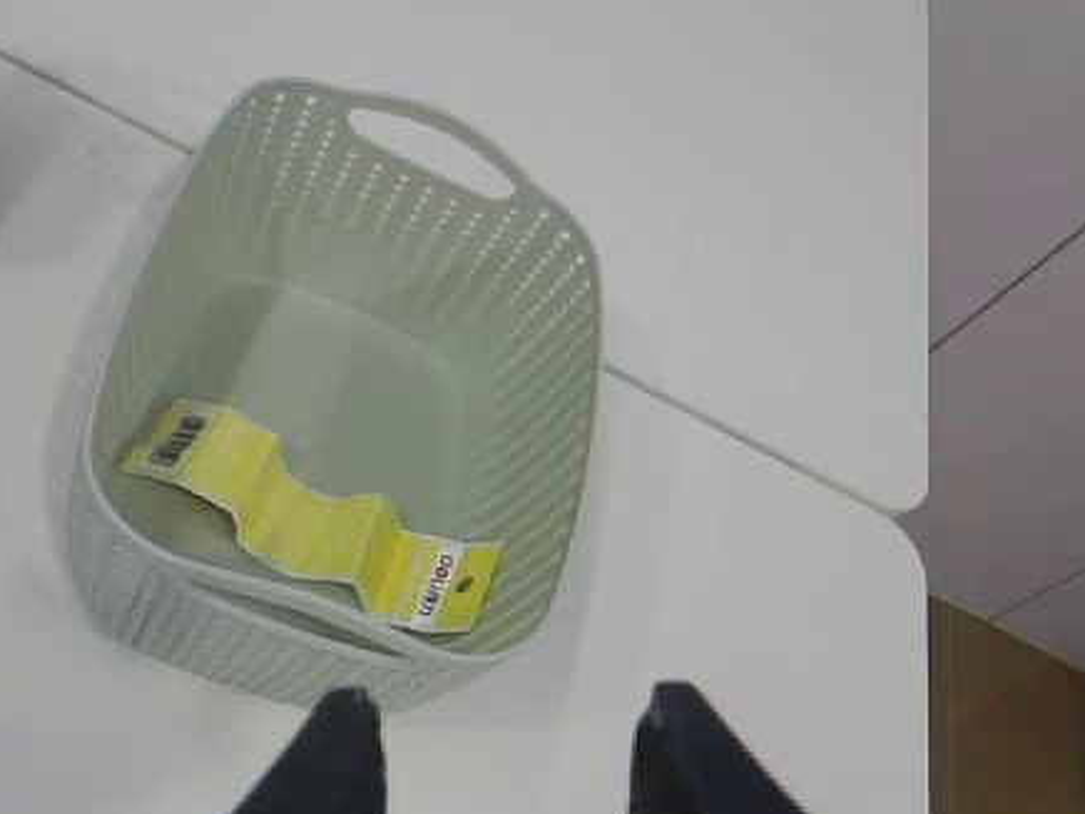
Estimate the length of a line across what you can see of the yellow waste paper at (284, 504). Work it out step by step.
Actual span ~ 13.1 cm
Edges: (152, 436), (481, 606)
Span in pixels = sqrt((481 - 152)**2 + (606 - 436)**2) = 370 px
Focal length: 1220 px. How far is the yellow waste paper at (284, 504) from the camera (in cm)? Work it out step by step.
Depth = focal length * actual span / span in pixels = 1220 * 13.1 / 370 = 43.2 cm
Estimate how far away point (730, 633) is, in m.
0.517
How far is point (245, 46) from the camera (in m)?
0.569
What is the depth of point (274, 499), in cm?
44.6
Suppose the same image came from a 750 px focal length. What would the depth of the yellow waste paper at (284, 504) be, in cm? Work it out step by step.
Depth = focal length * actual span / span in pixels = 750 * 13.1 / 370 = 26.6 cm
